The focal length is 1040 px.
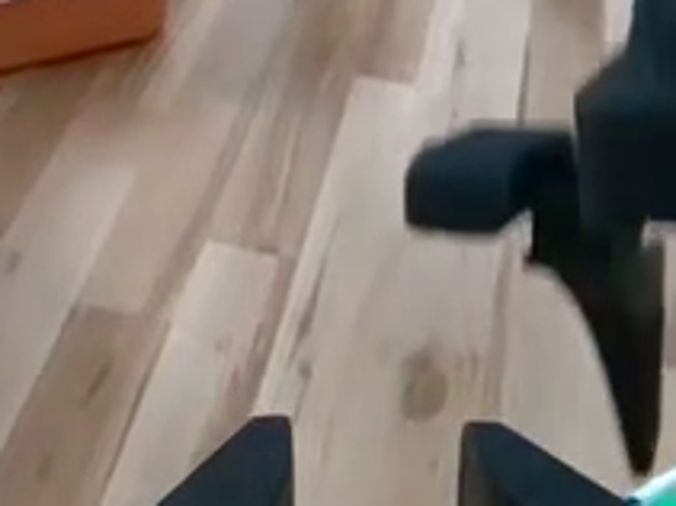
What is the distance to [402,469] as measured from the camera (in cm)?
39.5

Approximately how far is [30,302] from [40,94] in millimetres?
145

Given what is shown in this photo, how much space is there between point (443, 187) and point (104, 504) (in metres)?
0.17

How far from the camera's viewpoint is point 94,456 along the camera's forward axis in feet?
1.27

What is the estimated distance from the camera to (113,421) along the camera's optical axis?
40.0cm

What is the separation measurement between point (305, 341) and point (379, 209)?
0.09 meters

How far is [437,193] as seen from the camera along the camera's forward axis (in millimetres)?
314

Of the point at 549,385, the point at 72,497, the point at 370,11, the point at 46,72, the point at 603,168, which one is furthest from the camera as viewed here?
the point at 370,11

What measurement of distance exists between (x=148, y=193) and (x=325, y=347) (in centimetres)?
12.2

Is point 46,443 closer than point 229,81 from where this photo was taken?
Yes

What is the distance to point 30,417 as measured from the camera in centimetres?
39.7

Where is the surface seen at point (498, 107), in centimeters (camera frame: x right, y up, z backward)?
(8.5, 7.7, -56.1)

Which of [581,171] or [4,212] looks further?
[4,212]

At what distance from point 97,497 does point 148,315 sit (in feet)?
0.30

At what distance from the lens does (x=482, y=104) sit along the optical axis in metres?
0.56

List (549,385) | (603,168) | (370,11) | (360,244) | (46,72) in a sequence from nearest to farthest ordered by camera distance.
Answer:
(603,168), (549,385), (360,244), (46,72), (370,11)

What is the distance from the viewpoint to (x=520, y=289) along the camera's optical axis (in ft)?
1.54

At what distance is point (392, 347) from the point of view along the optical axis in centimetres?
43.8

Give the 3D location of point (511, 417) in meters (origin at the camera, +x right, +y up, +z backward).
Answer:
(0.069, -0.066, -0.417)

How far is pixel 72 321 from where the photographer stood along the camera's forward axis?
43.3 centimetres

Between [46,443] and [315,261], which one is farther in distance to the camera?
[315,261]

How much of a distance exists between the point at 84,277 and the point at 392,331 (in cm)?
13.6

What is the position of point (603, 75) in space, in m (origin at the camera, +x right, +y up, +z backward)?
(0.063, 0.042, -0.252)
